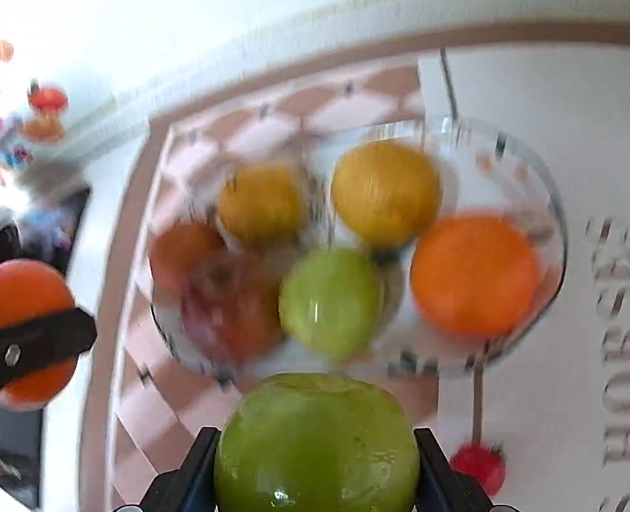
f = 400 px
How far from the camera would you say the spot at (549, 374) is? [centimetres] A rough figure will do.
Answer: 18 centimetres
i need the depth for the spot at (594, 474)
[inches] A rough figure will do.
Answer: 6 inches
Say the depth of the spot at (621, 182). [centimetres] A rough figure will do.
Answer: 21 centimetres
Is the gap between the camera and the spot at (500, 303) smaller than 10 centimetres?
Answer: no
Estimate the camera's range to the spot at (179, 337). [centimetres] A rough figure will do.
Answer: 27 centimetres
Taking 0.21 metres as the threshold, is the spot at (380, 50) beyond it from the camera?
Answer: yes
